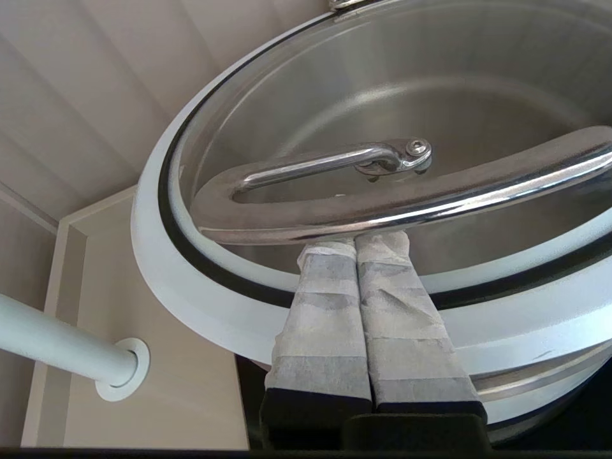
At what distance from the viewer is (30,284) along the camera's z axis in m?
0.478

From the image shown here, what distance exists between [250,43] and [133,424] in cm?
38.2

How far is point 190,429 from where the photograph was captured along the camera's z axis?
1.091ft

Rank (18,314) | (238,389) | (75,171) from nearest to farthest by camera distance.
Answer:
1. (18,314)
2. (238,389)
3. (75,171)

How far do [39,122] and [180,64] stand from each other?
0.167 m

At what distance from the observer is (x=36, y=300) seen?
18.71 inches

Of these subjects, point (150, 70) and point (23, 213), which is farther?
point (23, 213)

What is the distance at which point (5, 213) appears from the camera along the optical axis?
1.596ft

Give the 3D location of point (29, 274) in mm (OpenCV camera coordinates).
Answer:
(-321, 52, 482)

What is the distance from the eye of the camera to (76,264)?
19.06 inches

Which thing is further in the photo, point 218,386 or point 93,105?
point 93,105

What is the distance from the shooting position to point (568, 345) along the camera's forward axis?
0.124 metres

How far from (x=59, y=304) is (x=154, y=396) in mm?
162

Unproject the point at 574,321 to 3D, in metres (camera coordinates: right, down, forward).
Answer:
(0.083, 0.028, 0.124)

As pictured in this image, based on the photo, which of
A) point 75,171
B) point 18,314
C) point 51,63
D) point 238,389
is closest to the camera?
point 18,314

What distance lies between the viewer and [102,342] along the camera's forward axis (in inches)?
14.19

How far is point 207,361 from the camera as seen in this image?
0.362 metres

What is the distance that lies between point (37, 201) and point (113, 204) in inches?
4.01

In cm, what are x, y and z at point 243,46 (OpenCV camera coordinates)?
(-6.6, -19.2, 43.8)

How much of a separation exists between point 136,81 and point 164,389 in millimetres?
312

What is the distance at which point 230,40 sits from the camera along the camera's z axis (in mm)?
430

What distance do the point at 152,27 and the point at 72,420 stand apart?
376 millimetres

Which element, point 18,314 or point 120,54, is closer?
point 18,314
